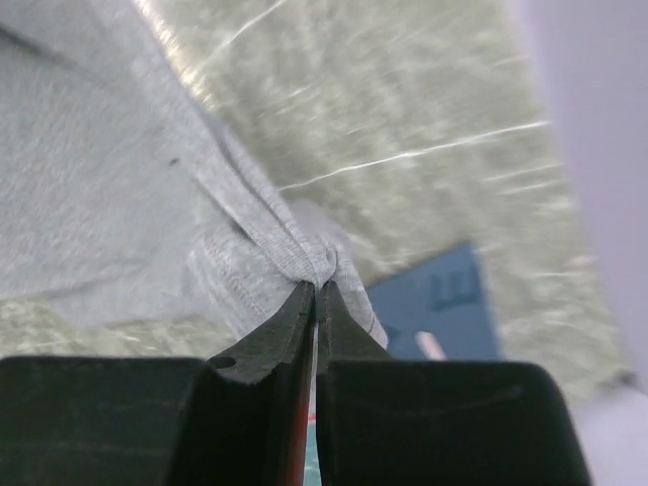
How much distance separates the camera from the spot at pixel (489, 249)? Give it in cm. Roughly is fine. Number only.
41
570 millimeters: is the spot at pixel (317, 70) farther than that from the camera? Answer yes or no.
no
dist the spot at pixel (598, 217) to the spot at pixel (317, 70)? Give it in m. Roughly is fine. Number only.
0.33
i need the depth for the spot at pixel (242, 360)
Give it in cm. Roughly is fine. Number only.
7
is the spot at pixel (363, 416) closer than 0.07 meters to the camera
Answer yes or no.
yes
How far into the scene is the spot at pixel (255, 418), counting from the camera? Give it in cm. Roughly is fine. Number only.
5
